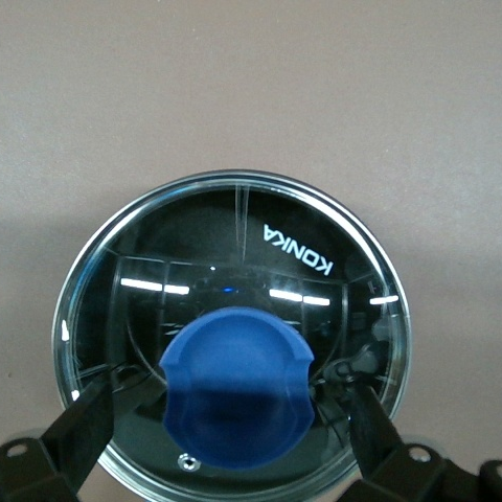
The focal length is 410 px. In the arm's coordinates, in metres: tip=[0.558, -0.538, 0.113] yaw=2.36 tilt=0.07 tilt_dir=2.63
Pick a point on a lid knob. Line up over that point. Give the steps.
Lid knob: at (237, 388)
Going straight down, the gripper lands at: (231, 408)
Error right in the image ≈ 0.002 m
Error up in the image ≈ 0.015 m
Image right, in the arm's axes = (cos(yaw), sin(yaw)) = (cos(2.36), sin(2.36)) = (-0.710, 0.704)
Image up, in the arm's axes = (-sin(yaw), cos(yaw)) = (-0.704, -0.710)
Move = error right × image right + error up × image up = 0.002 × (-0.710, 0.704) + 0.015 × (-0.704, -0.710) = (-0.012, -0.009) m
Goal = tip + move = (0.558, -0.538) + (-0.012, -0.009) = (0.546, -0.547) m
Distance to move = √((-0.012)² + (-0.009)²) = 0.015 m
Already lined up (within 0.02 m)? 0.015 < 0.02, so yes
